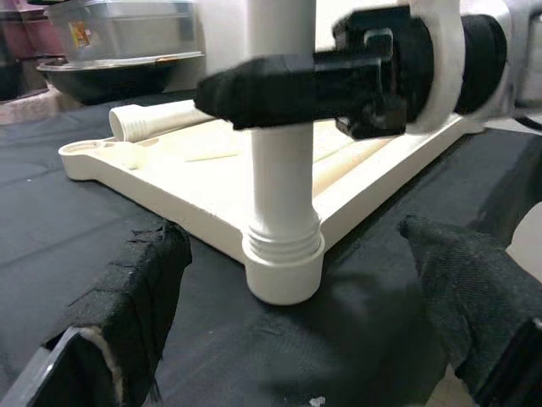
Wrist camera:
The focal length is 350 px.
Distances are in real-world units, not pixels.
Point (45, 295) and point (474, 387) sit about 26 cm from each other.
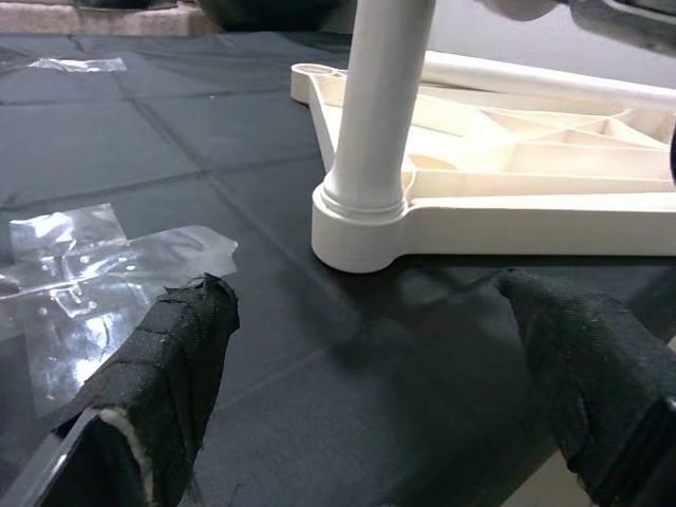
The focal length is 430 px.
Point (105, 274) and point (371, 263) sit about 14 cm from each other.
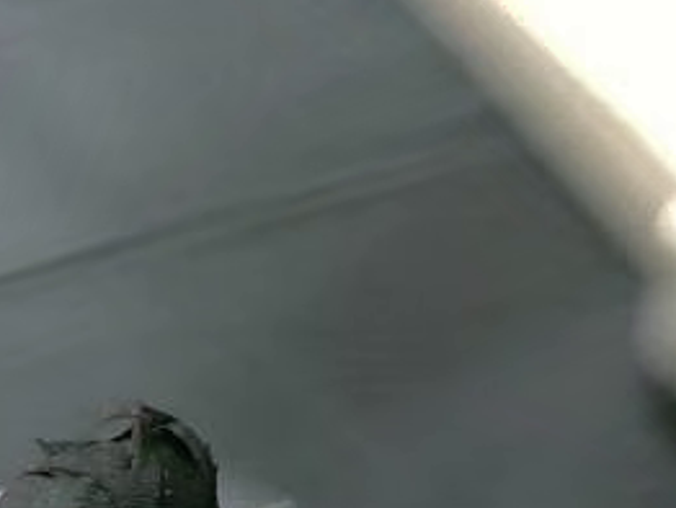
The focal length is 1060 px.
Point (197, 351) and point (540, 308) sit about 9 cm from each other.
